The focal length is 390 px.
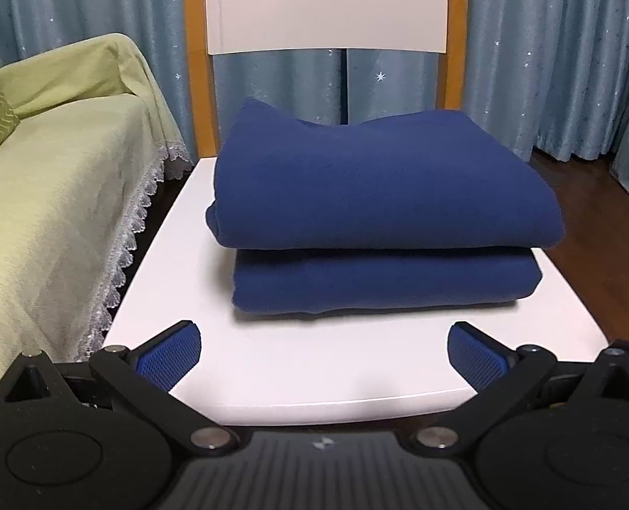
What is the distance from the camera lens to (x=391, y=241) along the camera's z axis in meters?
0.23

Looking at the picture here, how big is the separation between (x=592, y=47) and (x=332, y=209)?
6.754ft

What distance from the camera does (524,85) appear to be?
135.6 cm

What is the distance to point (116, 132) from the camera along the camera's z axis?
0.69 m

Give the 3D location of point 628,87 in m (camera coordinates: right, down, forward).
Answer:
(1.754, -0.905, 1.468)

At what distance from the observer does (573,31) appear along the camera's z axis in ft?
4.34

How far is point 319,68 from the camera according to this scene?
1205 millimetres

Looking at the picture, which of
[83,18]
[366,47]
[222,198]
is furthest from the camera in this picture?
[83,18]

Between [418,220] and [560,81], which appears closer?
[418,220]

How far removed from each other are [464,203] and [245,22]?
34.8 centimetres

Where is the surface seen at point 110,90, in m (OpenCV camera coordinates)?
(-0.543, -0.422, 0.848)

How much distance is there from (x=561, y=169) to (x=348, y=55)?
4.054ft

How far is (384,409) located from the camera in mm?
224

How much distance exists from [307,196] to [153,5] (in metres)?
1.06

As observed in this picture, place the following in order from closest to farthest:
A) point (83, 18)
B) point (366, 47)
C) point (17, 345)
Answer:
point (17, 345) < point (366, 47) < point (83, 18)

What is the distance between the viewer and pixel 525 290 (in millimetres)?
253

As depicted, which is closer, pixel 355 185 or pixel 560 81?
pixel 355 185

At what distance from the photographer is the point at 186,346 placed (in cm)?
11.8

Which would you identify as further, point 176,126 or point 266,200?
point 176,126

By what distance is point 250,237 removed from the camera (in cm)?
21.8

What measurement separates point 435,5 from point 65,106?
895 mm

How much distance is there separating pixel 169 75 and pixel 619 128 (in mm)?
2245

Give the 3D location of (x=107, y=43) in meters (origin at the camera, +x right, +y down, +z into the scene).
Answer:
(-0.549, -0.540, 0.790)
